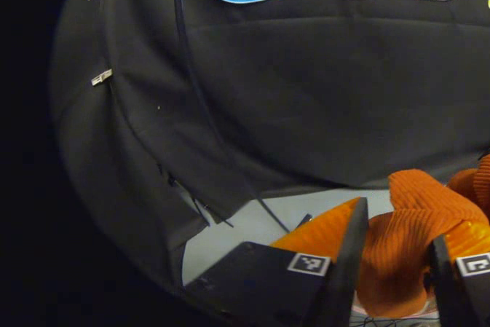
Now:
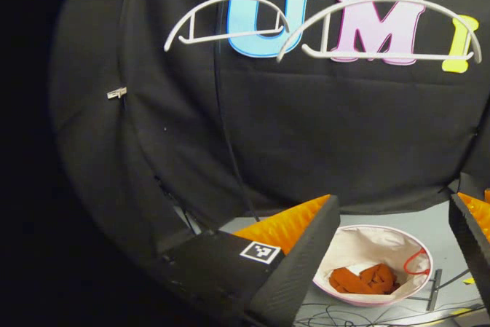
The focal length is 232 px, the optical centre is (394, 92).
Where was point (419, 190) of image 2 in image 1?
[458, 157]
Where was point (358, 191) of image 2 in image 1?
[388, 162]
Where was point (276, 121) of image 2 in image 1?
[280, 82]
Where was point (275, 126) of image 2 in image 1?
[280, 88]
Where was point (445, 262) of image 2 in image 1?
hidden
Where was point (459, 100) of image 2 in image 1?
out of view
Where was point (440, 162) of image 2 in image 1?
[484, 125]
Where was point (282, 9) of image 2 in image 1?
out of view
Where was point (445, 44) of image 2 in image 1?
out of view
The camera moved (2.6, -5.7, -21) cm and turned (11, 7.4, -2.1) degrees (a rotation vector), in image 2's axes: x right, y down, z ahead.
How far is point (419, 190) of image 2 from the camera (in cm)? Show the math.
Same point in image 1: (458, 157)
Lens distortion: too large to triangulate
Estimated depth: about 123.9 cm
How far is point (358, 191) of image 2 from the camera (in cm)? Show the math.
Same point in image 1: (388, 162)
Lens distortion: too large to triangulate
Estimated depth: about 107.8 cm
